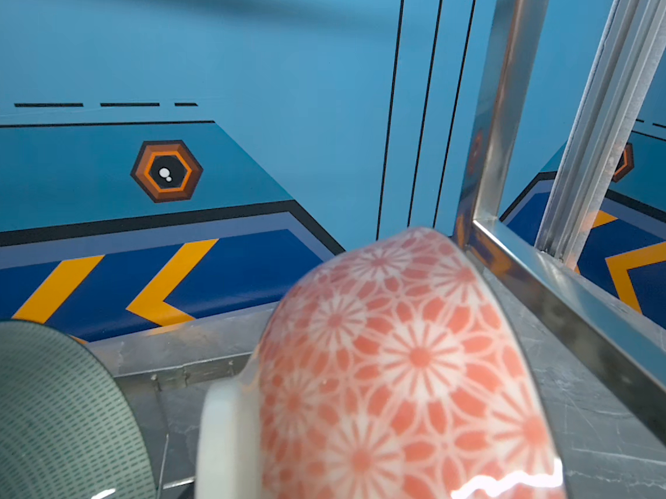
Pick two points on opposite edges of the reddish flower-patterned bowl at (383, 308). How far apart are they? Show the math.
Real size: about 4.7 cm
Edge pixels: (260, 450), (543, 418)
Size in the image = sqrt((543 - 260)^2 + (450 - 418)^2) = 285 px
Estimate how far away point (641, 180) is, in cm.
44.2
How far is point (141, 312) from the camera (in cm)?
33.2
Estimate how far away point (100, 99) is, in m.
0.26
